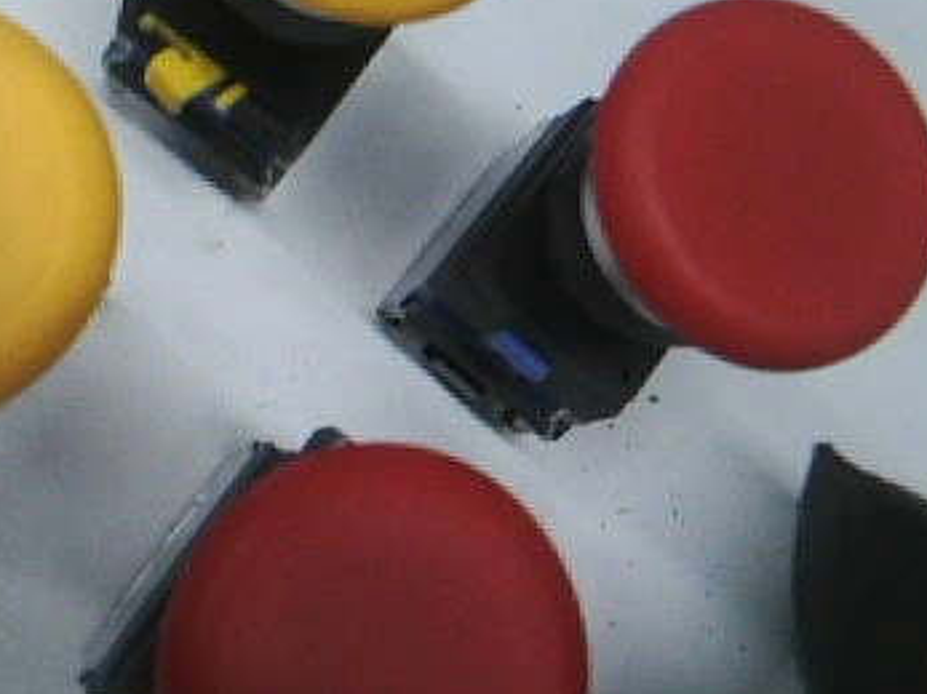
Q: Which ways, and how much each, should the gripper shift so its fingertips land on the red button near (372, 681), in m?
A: right 0.001 m, then down 0.000 m, then back 0.005 m
